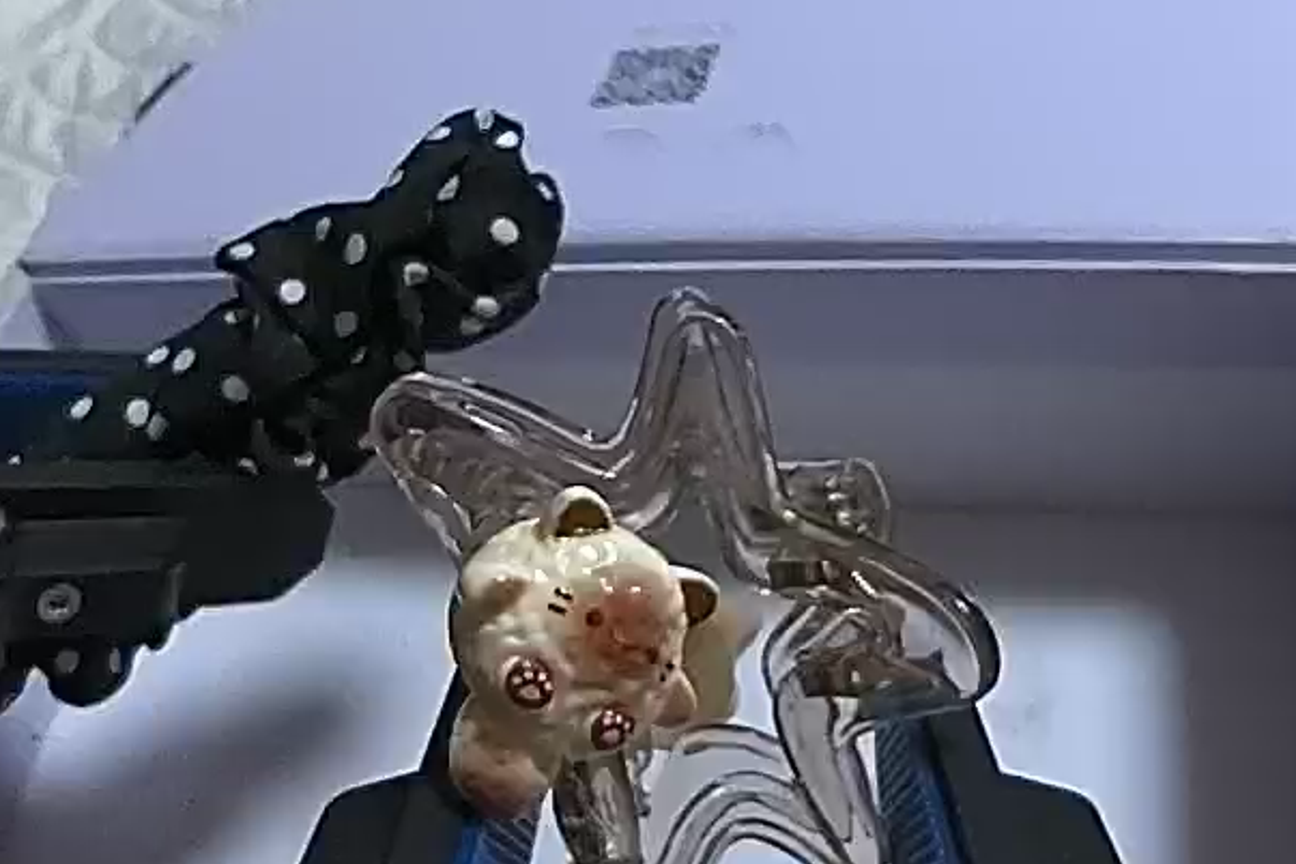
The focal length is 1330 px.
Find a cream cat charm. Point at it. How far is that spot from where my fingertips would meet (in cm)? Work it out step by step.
Where the fingertips would meet: at (725, 691), depth: about 12.9 cm
Cream cat charm: at (587, 648), depth: about 9.0 cm
Ahead = object depth - fingertip depth = 9.0 - 12.9 = -3.9 cm
Right of the fingertips: about -1.0 cm
Down from the fingertips: about -1.4 cm
Distance = sqrt(ahead^2 + right^2 + down^2) = sqrt((-3.9)^2 + (-1.0)^2 + (-1.4)^2) = 4.3 cm
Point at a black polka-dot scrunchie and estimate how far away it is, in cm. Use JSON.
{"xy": [349, 299], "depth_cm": 14.7}
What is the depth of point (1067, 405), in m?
0.187
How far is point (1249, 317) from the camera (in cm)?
16.8
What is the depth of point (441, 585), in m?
0.219
